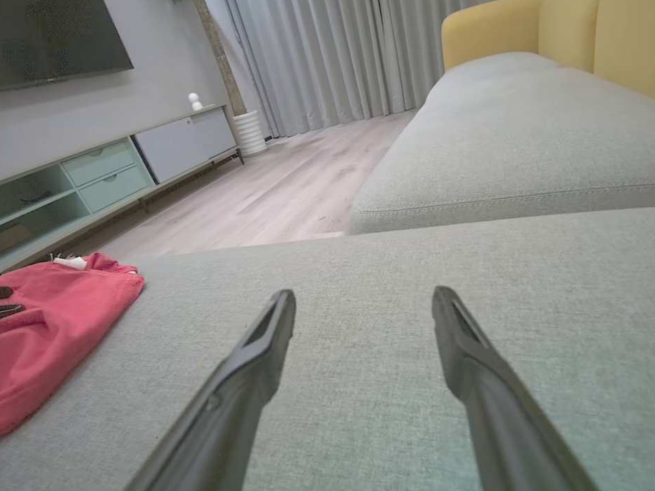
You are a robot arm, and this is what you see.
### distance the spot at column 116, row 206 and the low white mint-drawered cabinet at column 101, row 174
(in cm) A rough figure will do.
18

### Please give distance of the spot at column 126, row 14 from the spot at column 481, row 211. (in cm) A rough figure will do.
308

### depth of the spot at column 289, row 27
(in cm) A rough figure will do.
339

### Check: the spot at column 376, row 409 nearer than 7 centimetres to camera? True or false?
false

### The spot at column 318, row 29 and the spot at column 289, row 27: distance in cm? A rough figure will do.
28

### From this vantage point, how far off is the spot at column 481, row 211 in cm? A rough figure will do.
45

